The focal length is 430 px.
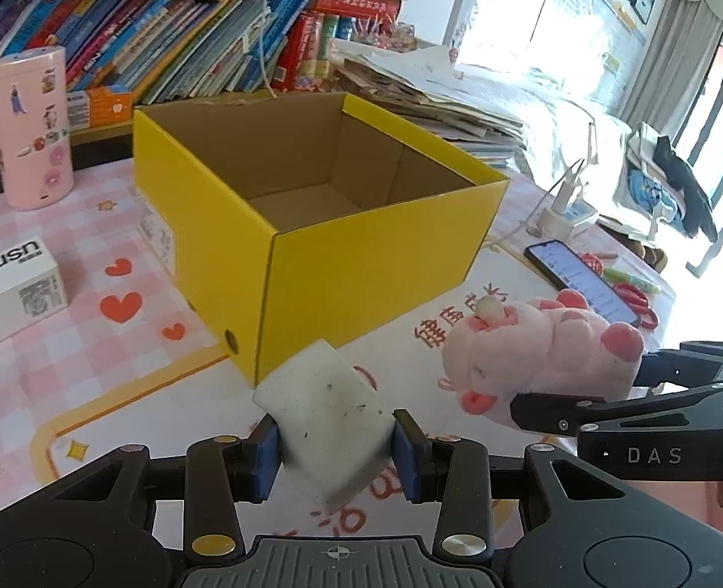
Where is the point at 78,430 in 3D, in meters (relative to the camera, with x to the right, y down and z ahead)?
(-0.168, 0.079, 0.204)

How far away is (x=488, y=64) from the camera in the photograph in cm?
134.1

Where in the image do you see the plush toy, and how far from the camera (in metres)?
(545, 357), 0.188 metres

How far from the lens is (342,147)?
1.538 feet

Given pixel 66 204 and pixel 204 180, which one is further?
pixel 66 204

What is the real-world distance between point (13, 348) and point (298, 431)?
0.798 feet

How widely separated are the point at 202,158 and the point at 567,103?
6.189 feet

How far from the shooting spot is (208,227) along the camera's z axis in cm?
24.0

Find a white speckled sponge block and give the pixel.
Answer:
(328, 420)

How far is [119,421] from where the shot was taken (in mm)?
219

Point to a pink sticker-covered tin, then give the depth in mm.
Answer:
(34, 128), 299 mm

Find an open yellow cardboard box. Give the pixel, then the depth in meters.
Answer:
[374, 249], 0.256 meters

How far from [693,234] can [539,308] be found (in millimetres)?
3115

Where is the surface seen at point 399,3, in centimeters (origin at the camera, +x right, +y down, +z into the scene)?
(8.3, -58.5, 71.5)

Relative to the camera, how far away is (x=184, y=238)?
273 mm

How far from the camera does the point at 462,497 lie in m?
0.07

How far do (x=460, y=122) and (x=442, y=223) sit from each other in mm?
389

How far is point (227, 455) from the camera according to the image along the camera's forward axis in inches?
3.80

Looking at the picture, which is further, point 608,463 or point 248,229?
point 248,229

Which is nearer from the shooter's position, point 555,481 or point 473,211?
point 555,481

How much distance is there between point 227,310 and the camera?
0.26m
